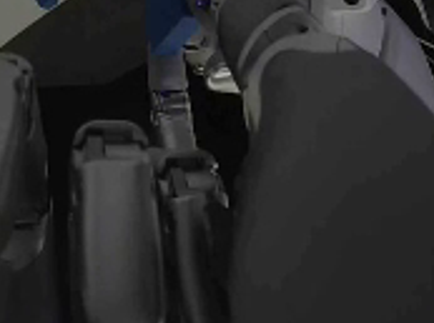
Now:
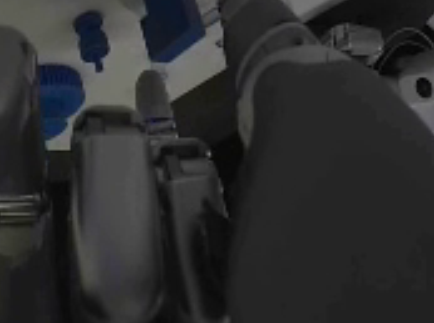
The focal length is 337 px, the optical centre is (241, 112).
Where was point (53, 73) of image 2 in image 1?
out of view
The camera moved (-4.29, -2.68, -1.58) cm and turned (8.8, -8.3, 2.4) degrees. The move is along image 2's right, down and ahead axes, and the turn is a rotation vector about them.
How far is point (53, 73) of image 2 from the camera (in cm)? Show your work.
Same point in image 1: out of view, so can't triangulate
Depth by eye ≈ 15.8 cm
